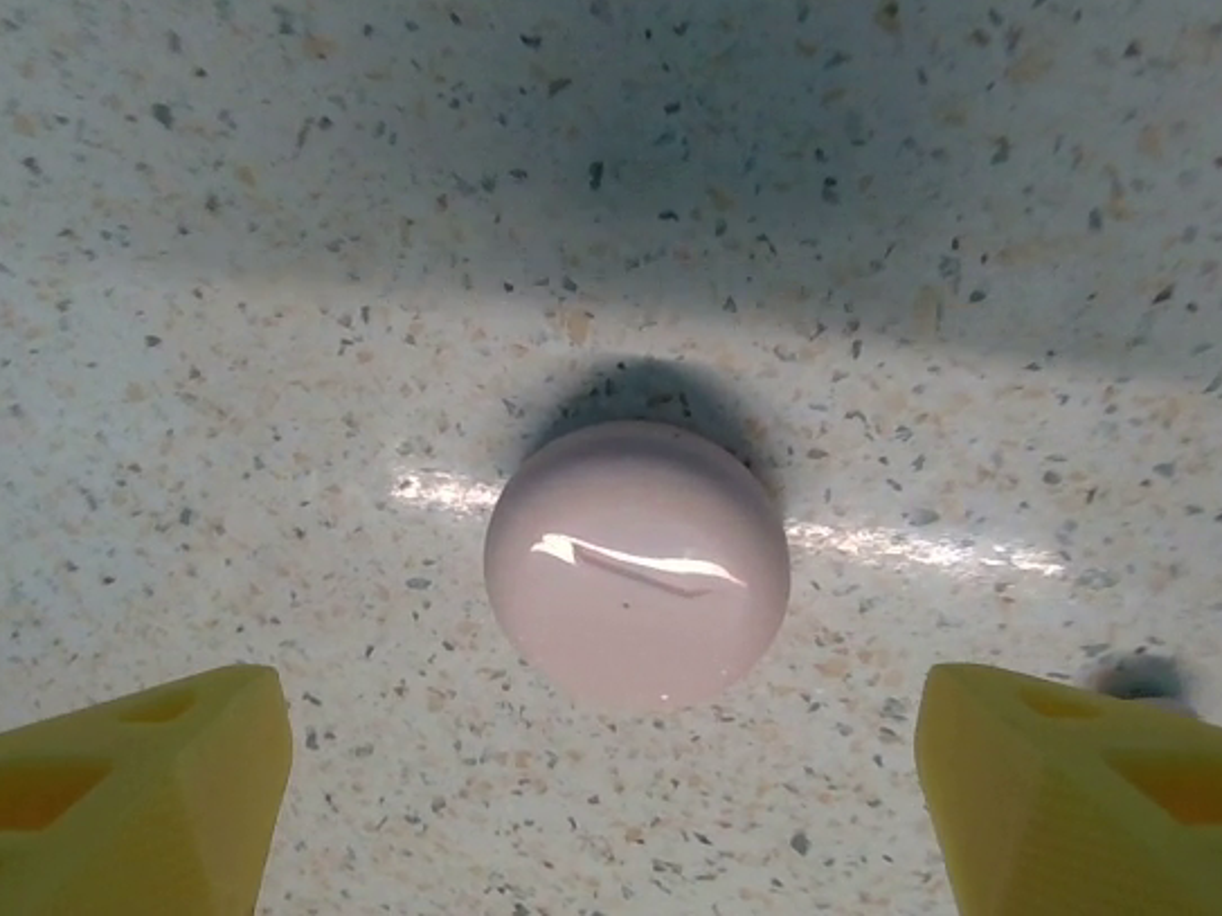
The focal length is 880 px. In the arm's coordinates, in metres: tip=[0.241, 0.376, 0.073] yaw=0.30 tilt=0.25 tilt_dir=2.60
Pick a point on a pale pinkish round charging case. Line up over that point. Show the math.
Pale pinkish round charging case: at (638, 557)
Spot straight below the gripper: (647, 534)
Error right in the image: about -0.001 m
Error up in the image: about -0.004 m
Image right, in the arm's axes = (cos(yaw), sin(yaw)) = (cos(0.30), sin(0.30)) = (0.955, 0.296)
Image up, in the arm's axes = (-sin(yaw), cos(yaw)) = (-0.296, 0.955)
Move = error right * image right + error up * image up = -0.001 * (0.955, 0.296) + (-0.004) * (-0.296, 0.955) = (0.000, -0.004) m
Target = tip + move = (0.241, 0.376) + (0.000, -0.004) = (0.241, 0.372) m
Length of the move = sqrt(0.000^2 + (-0.004)^2) = 0.004 m
Lined up to begin with (within 0.02 m)? 0.004 < 0.02, so yes
